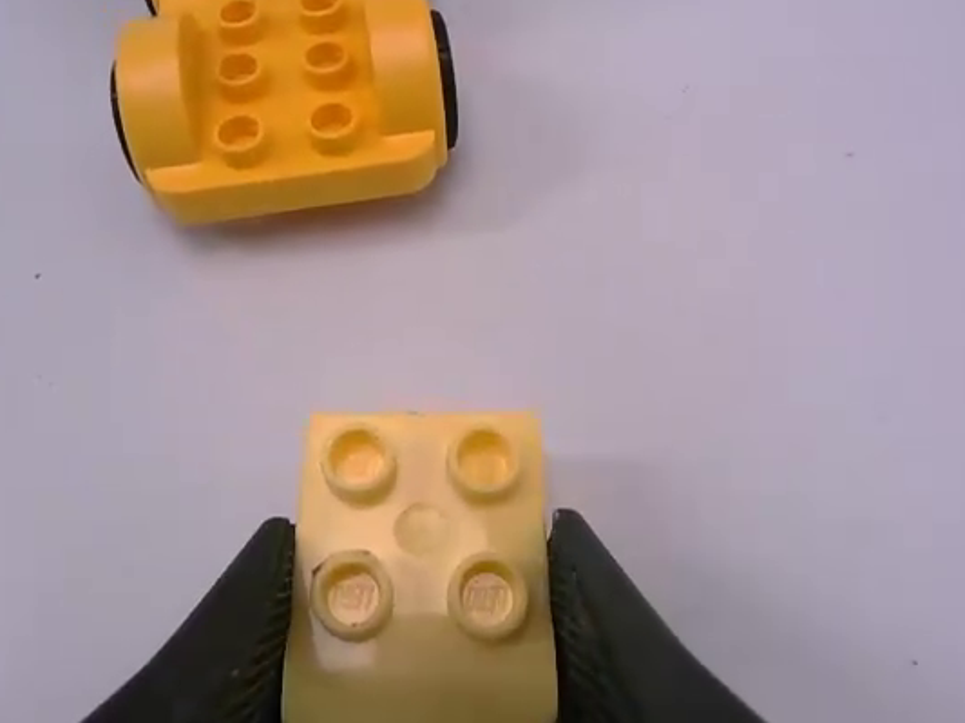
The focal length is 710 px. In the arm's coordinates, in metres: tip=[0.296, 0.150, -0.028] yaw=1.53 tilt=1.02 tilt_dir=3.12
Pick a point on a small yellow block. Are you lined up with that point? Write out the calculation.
Small yellow block: at (420, 658)
Going straight down, the gripper lands at: (418, 557)
Offset right in the image ≈ 0.001 m
Offset up in the image ≈ -0.013 m
Image right, in the arm's axes = (cos(yaw), sin(yaw)) = (cos(1.53), sin(1.53)) = (0.041, 0.999)
Image up, in the arm's axes = (-sin(yaw), cos(yaw)) = (-0.999, 0.041)
Move = offset right × image right + offset up × image up = 0.001 × (0.041, 0.999) + (-0.013) × (-0.999, 0.041) = (0.013, 0.000) m
New position = tip + move = (0.296, 0.150) + (0.013, 0.000) = (0.309, 0.150) m
Length of the move = √(0.013² + 0.000²) = 0.013 m
Lined up (within 0.02 m)? 0.013 < 0.02, so yes
